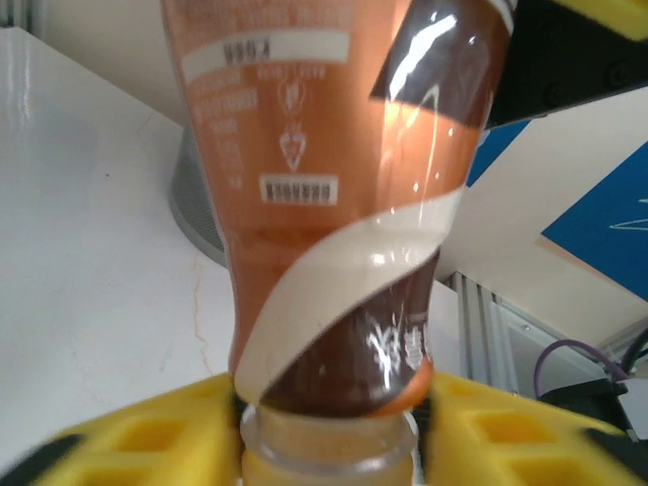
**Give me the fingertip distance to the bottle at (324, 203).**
52mm from the fingertips.

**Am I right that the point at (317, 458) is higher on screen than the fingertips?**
No.

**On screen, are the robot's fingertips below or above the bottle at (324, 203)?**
In the 2D image, the robot's fingertips are below the bottle at (324, 203).

